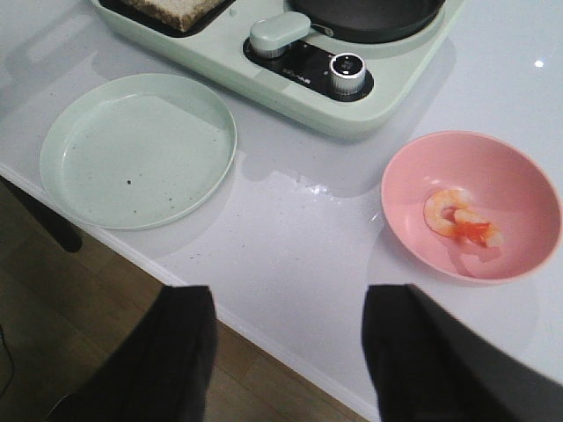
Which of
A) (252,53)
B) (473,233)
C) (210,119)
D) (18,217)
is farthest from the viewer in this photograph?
(18,217)

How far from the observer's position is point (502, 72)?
0.48m

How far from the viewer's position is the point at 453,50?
19.78 inches

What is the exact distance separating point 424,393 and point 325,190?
0.34 meters

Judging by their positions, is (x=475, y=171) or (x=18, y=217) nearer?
(x=475, y=171)

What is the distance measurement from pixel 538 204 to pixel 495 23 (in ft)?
0.94

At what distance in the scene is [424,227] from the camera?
1.239 ft

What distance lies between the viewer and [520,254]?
0.34 meters

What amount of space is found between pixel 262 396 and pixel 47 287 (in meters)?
0.66

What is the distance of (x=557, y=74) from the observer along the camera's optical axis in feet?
1.57

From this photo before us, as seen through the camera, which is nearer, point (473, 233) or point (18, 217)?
point (473, 233)

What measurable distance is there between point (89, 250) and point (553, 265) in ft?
3.86

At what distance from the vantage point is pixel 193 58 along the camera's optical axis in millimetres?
434

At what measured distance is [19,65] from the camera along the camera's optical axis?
0.51 meters

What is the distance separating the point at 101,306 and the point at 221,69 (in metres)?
0.94

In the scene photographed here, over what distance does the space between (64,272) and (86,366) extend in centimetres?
27.4

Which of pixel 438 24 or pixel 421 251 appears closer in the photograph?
pixel 421 251

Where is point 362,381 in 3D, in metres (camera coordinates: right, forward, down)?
(0.062, 0.323, 0.134)

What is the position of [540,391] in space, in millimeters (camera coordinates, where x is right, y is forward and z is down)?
(42, 70, 31)

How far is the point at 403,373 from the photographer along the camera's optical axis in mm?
81

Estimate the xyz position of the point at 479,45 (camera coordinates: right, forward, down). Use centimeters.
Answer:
(23.3, 50.6, -18.0)

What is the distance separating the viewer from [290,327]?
1.132ft

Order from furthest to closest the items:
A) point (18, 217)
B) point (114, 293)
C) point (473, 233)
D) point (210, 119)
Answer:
point (18, 217) > point (114, 293) > point (210, 119) > point (473, 233)
